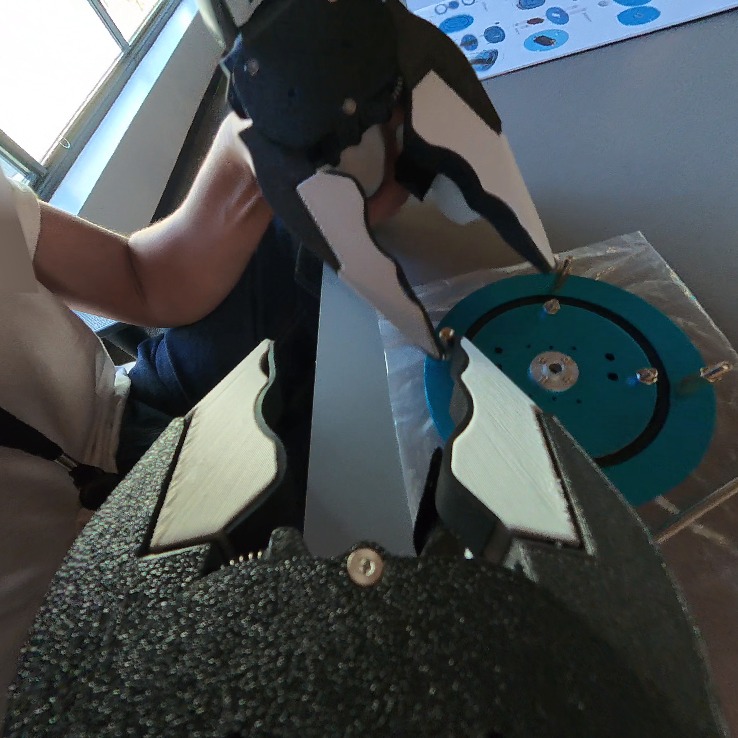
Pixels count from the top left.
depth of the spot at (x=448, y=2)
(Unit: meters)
0.388 m.

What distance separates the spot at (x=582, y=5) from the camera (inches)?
12.7 in.

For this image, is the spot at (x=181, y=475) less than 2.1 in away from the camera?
No.

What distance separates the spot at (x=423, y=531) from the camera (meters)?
0.152 m.

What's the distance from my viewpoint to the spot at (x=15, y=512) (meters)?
0.229 m.

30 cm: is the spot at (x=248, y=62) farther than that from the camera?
No.

